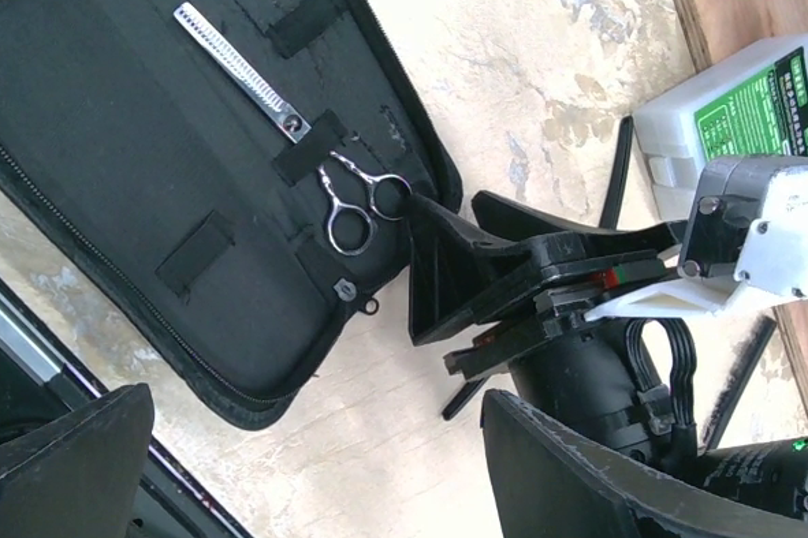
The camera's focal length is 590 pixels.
Distance of the scissors from the gripper fingertips? It measures 18.3 centimeters.
Tool tip moves 10 centimeters along its heading. Still short of the black case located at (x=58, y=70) afterwards? Yes or no? yes
how far is the black case off the gripper centerline, left or right? 10.7 centimeters left to line up with the black case.
